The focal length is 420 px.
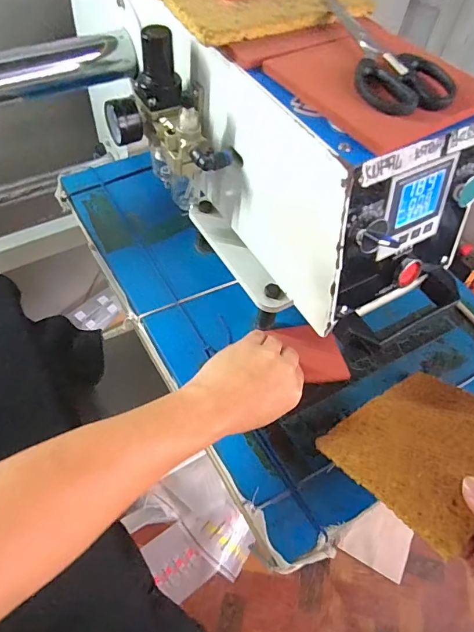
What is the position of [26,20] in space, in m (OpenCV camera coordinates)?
(-0.359, -0.502, 0.728)

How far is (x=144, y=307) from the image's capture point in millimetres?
524

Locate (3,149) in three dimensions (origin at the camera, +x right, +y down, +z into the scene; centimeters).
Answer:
(-54.8, -38.7, 98.0)

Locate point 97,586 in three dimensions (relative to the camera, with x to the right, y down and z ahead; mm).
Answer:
(-161, 311, 460)

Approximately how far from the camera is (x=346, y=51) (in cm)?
34.8

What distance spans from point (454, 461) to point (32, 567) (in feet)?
1.092

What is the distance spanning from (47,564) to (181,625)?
31.7 cm

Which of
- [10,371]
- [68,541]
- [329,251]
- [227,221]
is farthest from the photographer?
[10,371]

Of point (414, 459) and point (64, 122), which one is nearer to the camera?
point (414, 459)

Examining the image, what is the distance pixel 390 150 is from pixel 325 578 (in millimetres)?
1317

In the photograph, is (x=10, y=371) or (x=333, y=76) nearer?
(x=333, y=76)

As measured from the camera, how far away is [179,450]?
1.033 feet

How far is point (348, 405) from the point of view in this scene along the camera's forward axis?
1.505ft

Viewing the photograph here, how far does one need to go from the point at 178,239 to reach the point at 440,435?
402 millimetres

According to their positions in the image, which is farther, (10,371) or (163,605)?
(10,371)

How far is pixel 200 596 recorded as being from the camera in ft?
3.842

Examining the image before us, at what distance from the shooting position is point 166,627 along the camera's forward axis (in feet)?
1.546

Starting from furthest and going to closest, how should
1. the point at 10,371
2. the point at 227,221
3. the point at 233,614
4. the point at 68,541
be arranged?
the point at 233,614 → the point at 10,371 → the point at 227,221 → the point at 68,541

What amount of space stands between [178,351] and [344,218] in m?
0.267

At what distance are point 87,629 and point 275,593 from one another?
0.911 m

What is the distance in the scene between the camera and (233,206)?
0.449 meters

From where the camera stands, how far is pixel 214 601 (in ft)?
3.836

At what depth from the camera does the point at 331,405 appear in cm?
46.0
